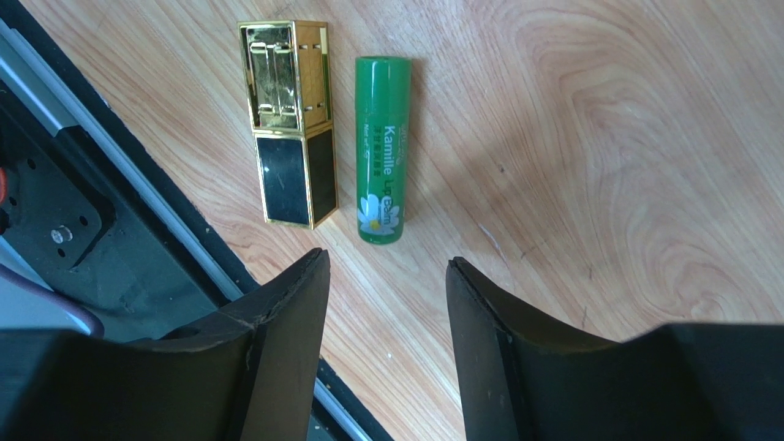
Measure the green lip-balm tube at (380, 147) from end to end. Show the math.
Physical size ≈ 6.7 cm
Edges: (378, 244), (383, 56)
Apparent size = sqrt((383 - 378)^2 + (244 - 56)^2) = 188 px
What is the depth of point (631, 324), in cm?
15.0
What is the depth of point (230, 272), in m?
0.232
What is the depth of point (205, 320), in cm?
8.9
